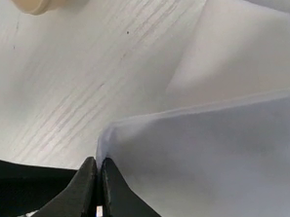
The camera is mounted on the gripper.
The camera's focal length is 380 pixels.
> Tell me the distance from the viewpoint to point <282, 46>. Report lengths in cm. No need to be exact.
13 cm
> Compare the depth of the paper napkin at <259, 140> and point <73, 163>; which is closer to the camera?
the paper napkin at <259, 140>
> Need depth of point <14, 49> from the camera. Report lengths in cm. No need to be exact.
22 cm
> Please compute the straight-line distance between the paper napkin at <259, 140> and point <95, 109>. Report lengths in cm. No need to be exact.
10 cm
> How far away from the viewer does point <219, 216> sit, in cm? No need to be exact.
14 cm
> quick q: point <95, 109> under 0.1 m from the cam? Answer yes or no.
no
